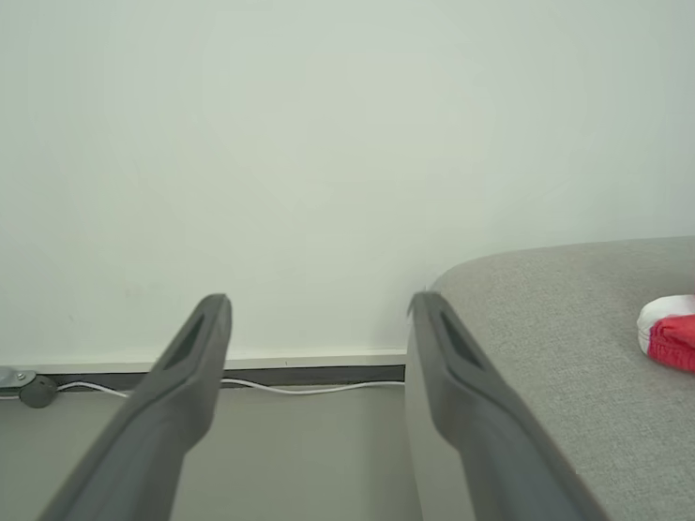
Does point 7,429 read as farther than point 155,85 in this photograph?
Yes

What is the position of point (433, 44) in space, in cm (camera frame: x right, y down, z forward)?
(10.3, -26.2, 57.2)

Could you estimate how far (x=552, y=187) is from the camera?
0.65 meters

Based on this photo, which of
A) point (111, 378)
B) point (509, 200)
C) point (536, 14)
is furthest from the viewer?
point (111, 378)

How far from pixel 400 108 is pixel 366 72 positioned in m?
0.06

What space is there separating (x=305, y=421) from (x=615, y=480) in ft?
1.75

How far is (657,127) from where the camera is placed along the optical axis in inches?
24.02

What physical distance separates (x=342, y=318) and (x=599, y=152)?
0.43m

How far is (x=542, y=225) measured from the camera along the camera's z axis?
0.68 m

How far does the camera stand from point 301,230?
699 mm

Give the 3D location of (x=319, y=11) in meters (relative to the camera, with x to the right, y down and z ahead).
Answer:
(-0.034, -0.302, 0.561)

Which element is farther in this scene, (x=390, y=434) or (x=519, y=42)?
(x=390, y=434)

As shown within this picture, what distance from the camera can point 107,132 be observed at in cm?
63.4

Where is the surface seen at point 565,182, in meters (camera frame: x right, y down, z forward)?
(0.291, -0.105, 0.650)

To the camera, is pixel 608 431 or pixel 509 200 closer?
pixel 608 431

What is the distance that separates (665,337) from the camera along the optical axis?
33.4 centimetres

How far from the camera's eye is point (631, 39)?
56.6cm

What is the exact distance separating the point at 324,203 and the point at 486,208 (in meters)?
0.23

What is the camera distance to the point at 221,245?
2.347 ft

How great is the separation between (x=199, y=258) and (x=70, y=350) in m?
0.34

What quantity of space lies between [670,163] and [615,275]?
0.893 feet

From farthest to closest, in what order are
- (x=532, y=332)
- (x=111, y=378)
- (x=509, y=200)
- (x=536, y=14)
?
1. (x=111, y=378)
2. (x=509, y=200)
3. (x=536, y=14)
4. (x=532, y=332)

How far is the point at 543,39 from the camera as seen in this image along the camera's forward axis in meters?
0.56
